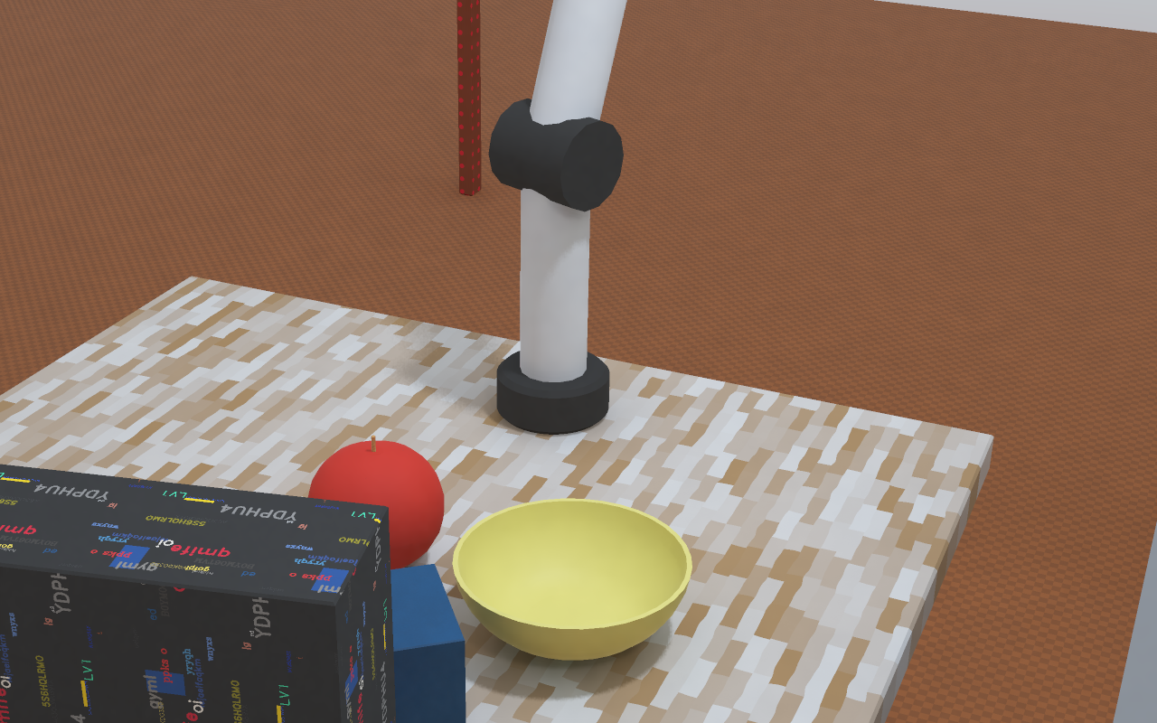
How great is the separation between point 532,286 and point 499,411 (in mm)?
104

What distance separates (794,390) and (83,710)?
2.35m

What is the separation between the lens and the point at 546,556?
1.04 meters

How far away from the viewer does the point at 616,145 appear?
1.15 meters

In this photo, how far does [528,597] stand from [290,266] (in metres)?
2.29

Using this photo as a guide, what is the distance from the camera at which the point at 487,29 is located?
4766 millimetres

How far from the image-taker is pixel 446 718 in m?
0.90

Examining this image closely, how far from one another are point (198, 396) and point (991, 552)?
1.42 m

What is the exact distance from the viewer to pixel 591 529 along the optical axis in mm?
1047

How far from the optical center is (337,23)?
15.738 ft

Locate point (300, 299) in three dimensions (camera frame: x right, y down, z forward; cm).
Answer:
(-23.1, -5.1, 141.9)

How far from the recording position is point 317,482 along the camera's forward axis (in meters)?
1.03

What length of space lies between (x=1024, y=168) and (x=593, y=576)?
117.72 inches

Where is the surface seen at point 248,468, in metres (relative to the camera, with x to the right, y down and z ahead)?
(-0.225, 0.073, 1.166)

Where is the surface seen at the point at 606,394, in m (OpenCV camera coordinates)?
(0.021, 0.024, 1.231)

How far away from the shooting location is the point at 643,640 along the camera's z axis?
96.0 cm

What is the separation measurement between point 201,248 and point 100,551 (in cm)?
287.2

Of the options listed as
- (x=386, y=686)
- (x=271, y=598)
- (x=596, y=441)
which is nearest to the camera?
(x=271, y=598)

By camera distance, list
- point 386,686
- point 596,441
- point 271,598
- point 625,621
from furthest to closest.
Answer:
point 596,441
point 625,621
point 386,686
point 271,598

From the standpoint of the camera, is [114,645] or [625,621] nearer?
[114,645]

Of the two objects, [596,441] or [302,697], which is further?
[596,441]

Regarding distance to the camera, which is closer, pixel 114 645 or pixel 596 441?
pixel 114 645

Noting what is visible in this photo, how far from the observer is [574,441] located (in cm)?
120.9
